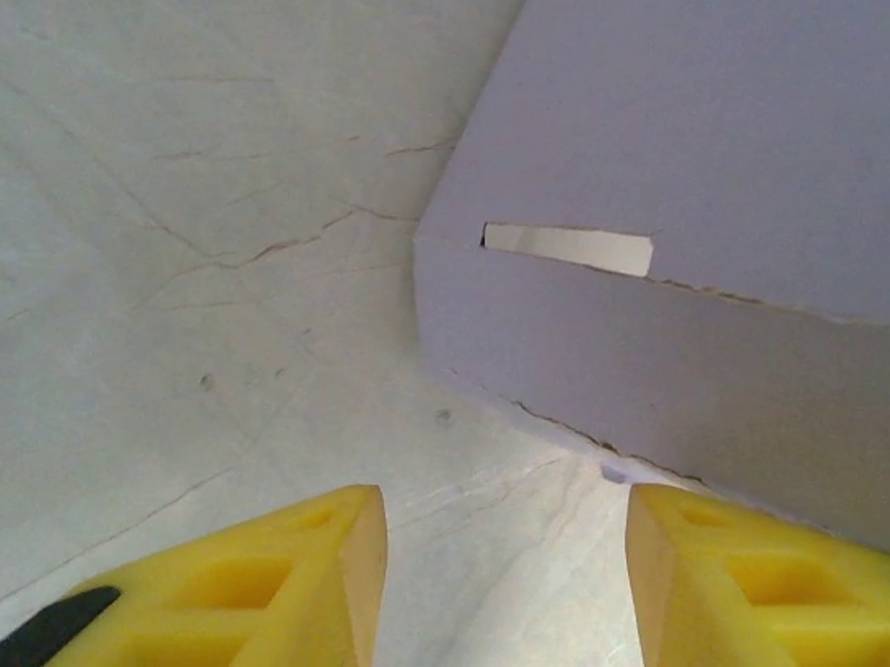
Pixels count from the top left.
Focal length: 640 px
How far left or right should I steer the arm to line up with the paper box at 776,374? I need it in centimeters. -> right by 3.4 cm
